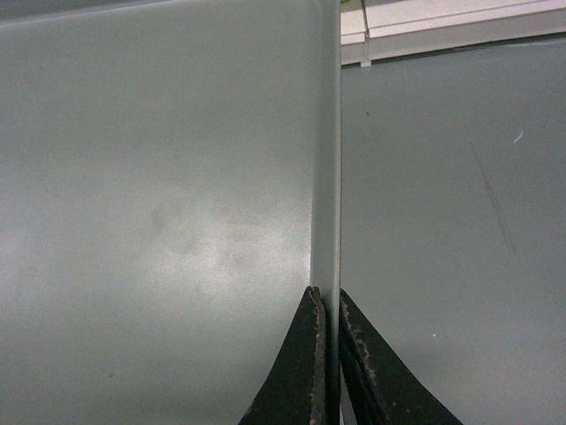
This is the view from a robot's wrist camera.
pixel (508, 240) distance from viewpoint	0.948 m
the tray @ (159, 204) distance from viewpoint	0.126 m
distant one of pixel (260, 268), pixel (103, 195)	pixel (103, 195)
closer to viewer pixel (94, 191) vs pixel (9, 58)	pixel (94, 191)
depth reading for pixel (40, 362)	0.115 m
pixel (134, 389) depth estimate	0.108 m
